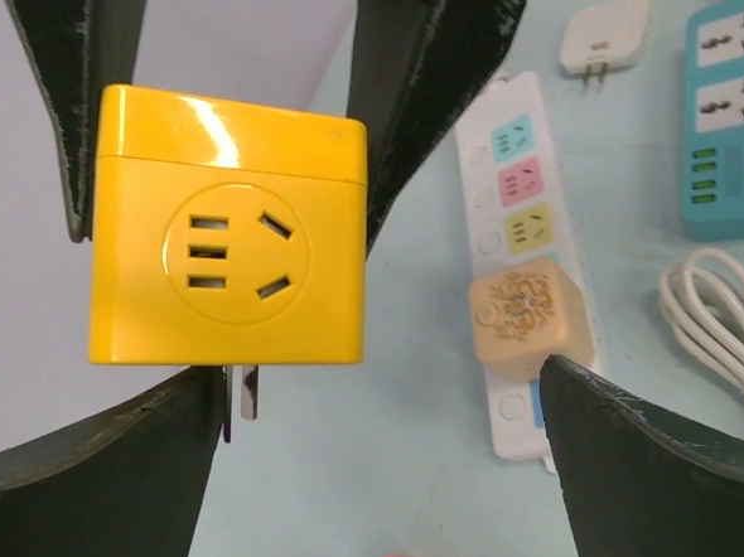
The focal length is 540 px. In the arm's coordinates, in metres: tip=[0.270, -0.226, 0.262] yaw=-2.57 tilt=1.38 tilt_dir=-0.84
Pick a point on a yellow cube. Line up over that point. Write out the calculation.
Yellow cube: at (227, 258)
Going straight down, the gripper lands at: (380, 372)
Error right in the image ≈ 0.001 m
Error up in the image ≈ 0.011 m
Image right, in the arm's axes = (cos(yaw), sin(yaw)) = (cos(-2.57), sin(-2.57)) = (-0.841, -0.541)
Image up, in the arm's axes = (-sin(yaw), cos(yaw)) = (0.541, -0.841)
Move = error right × image right + error up × image up = 0.001 × (-0.841, -0.541) + 0.011 × (0.541, -0.841) = (0.005, -0.010) m
New position = tip + move = (0.270, -0.226) + (0.005, -0.010) = (0.275, -0.236) m
Distance to move = √(0.005² + (-0.010)²) = 0.011 m
Lined up already (within 0.02 m)? 0.011 < 0.02, so yes
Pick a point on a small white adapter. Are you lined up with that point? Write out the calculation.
Small white adapter: at (604, 35)
Going straight down, the gripper lands at: (380, 372)
Error right in the image ≈ 0.045 m
Error up in the image ≈ 0.327 m
Image right, in the arm's axes = (cos(yaw), sin(yaw)) = (cos(-2.57), sin(-2.57)) = (-0.841, -0.541)
Image up, in the arm's axes = (-sin(yaw), cos(yaw)) = (0.541, -0.841)
Move = error right × image right + error up × image up = 0.045 × (-0.841, -0.541) + 0.327 × (0.541, -0.841) = (0.139, -0.299) m
New position = tip + move = (0.270, -0.226) + (0.139, -0.299) = (0.409, -0.525) m
Distance to move = √(0.139² + (-0.299)²) = 0.330 m
Lined up (within 0.02 m)? 0.330 ≥ 0.02, so no
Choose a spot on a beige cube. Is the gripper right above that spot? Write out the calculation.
Beige cube: at (523, 316)
Going straight down, the gripper lands at: (380, 372)
Error right in the image ≈ -0.023 m (measured in the arm's xy plane; from this camera angle, the point appears right of the landing spot)
Error up in the image ≈ 0.078 m
Image right, in the arm's axes = (cos(yaw), sin(yaw)) = (cos(-2.57), sin(-2.57)) = (-0.841, -0.541)
Image up, in the arm's axes = (-sin(yaw), cos(yaw)) = (0.541, -0.841)
Move = error right × image right + error up × image up = -0.023 × (-0.841, -0.541) + 0.078 × (0.541, -0.841) = (0.062, -0.053) m
New position = tip + move = (0.270, -0.226) + (0.062, -0.053) = (0.332, -0.279) m
Distance to move = √(0.062² + (-0.053)²) = 0.082 m
Lined up (within 0.02 m)? 0.082 ≥ 0.02, so no
